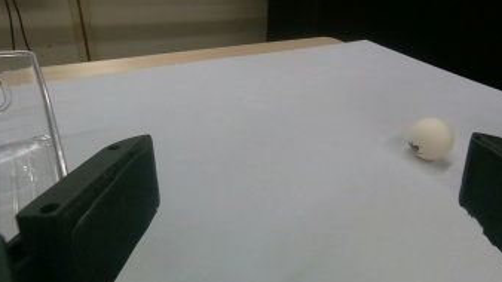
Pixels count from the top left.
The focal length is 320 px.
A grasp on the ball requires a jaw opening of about 0.038 metres.
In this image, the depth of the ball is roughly 0.287 metres.
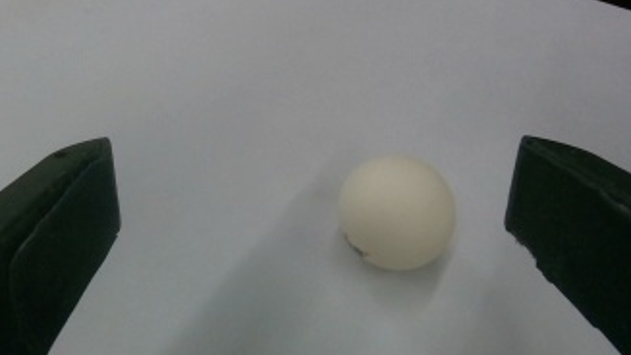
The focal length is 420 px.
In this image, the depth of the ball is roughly 0.133 metres.
